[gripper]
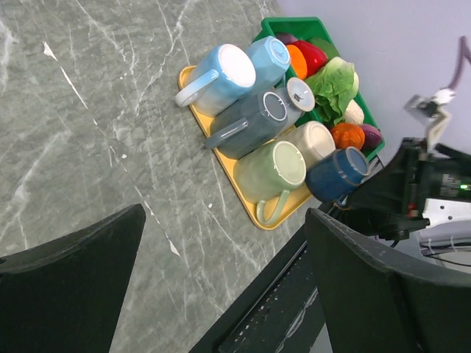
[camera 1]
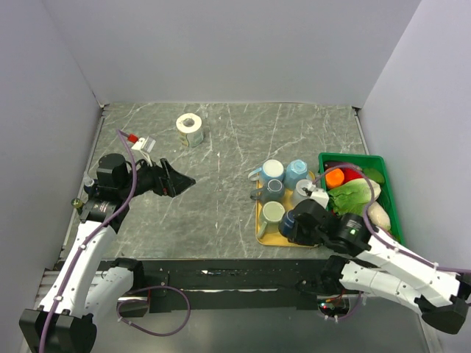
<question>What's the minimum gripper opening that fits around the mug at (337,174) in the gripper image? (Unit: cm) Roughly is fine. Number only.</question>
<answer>6</answer>
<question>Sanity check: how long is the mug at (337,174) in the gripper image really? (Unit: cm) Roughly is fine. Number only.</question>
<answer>10</answer>
